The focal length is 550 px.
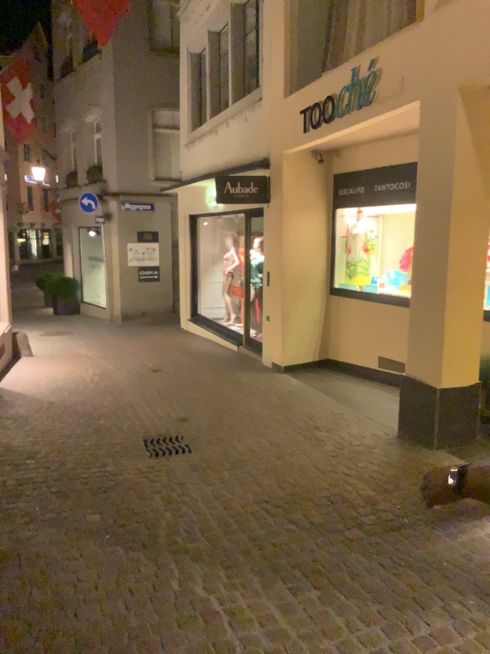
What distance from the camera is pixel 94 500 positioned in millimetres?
3518

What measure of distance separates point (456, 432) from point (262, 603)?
8.06 feet

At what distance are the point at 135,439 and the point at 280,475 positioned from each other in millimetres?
1460

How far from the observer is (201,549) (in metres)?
2.93

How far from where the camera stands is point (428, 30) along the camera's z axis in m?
4.12

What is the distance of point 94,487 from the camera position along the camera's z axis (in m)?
3.72

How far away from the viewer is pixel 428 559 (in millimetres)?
2777

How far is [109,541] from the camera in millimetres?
2996

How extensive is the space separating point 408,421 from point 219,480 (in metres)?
1.69

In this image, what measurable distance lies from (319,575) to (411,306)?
247 centimetres

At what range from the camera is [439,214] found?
13.5 ft

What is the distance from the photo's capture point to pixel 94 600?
2.48 metres

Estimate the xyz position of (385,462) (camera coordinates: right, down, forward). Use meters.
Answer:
(1.05, 1.06, 4.07)

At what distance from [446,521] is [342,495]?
2.16 ft

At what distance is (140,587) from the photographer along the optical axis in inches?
102

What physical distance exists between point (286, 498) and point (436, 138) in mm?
2818

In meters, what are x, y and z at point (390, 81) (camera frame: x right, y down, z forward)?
(1.21, -1.96, 4.52)

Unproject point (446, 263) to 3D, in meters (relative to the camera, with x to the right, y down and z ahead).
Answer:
(1.50, -0.42, 4.05)
